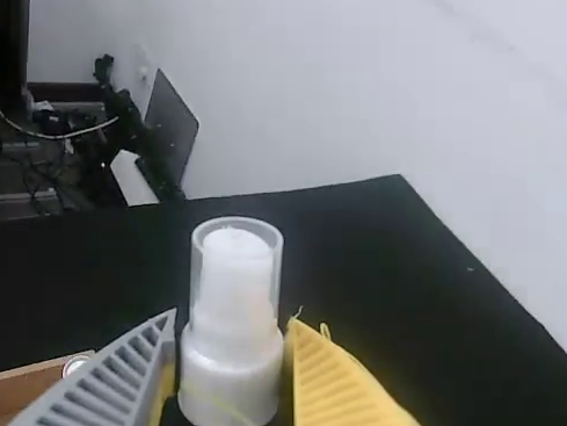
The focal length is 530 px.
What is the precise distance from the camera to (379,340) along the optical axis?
1.913 feet

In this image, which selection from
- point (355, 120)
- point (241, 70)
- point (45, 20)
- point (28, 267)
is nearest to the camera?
point (28, 267)

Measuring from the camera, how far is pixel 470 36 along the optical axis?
726 mm

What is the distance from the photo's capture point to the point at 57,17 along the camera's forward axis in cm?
174.0

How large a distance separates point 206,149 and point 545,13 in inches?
33.32

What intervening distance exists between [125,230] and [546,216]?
1.667ft

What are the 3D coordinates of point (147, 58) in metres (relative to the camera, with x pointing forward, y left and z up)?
(1.549, 0.404, 0.460)

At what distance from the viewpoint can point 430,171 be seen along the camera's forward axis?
2.643 feet

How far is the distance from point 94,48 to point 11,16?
0.298 m

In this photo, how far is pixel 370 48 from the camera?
0.863 metres

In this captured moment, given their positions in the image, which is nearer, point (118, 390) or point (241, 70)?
point (118, 390)

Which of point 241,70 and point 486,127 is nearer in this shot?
point 486,127

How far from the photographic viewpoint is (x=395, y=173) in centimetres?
85.7

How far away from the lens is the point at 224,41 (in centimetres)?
120.6

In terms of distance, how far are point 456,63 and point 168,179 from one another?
946 millimetres

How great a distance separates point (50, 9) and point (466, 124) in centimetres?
151.1

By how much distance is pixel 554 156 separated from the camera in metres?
0.663

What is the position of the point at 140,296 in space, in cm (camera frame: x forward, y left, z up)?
(51.8, 14.3, -8.4)

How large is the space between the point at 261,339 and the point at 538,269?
0.663 m

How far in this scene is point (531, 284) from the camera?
70.5cm

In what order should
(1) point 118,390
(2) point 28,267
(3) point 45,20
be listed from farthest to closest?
1. (3) point 45,20
2. (2) point 28,267
3. (1) point 118,390

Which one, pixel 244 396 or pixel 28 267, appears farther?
pixel 28 267

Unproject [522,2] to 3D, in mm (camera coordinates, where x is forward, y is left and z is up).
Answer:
(668, -285, 252)
